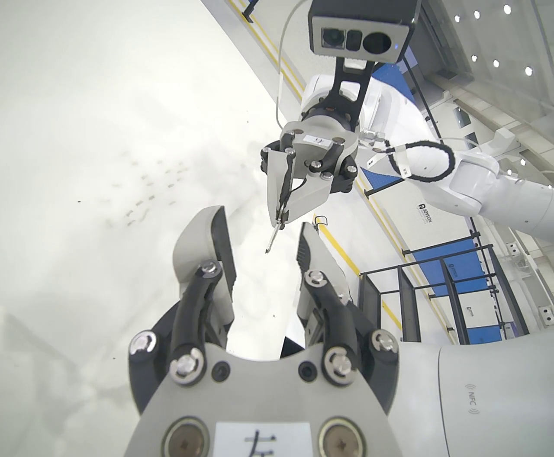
Estimate the distance from the camera to the surface at (79,230).
Answer: Approximately 6.7 inches.
What's the depth to the surface at (81,293)?
Answer: The surface at (81,293) sits about 6.3 inches away.
i need the depth for the surface at (65,218)
Answer: The depth is 6.4 inches.
what is distance between the surface at (81,293) and the surface at (79,230)
Answer: Close to 2.1 inches.
What's the camera's distance to the surface at (88,223)?
Answer: 6.9 inches, roughly.
